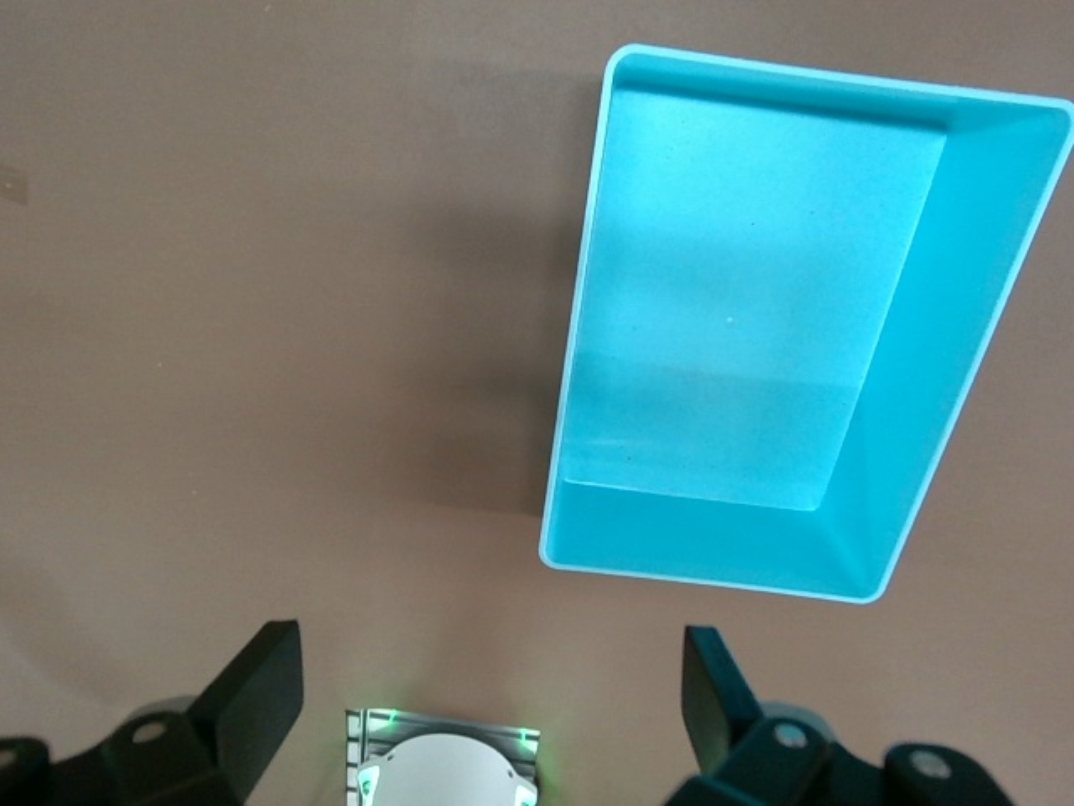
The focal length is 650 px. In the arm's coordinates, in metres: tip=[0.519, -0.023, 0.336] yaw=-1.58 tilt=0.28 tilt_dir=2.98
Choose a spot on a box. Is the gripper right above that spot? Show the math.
Box: pixel (974, 336)
Where the gripper would land: (540, 310)
Offset right in the image ≈ 0.262 m
Offset up in the image ≈ 0.006 m, after correcting for the viewing angle (in raw pixels, the point is below the landing spot)
Image right, in the arm's axes = (cos(yaw), sin(yaw)) = (cos(-1.58), sin(-1.58)) = (-0.009, -1.000)
Image up, in the arm's axes = (-sin(yaw), cos(yaw)) = (1.000, -0.009)
Move = offset right × image right + offset up × image up = 0.262 × (-0.009, -1.000) + 0.006 × (1.000, -0.009) = (0.004, -0.262) m
Target = tip + move = (0.519, -0.023) + (0.004, -0.262) = (0.523, -0.285) m
Distance to move = √(0.004² + (-0.262)²) = 0.262 m
Lined up (within 0.02 m)? 0.262 ≥ 0.02, so no
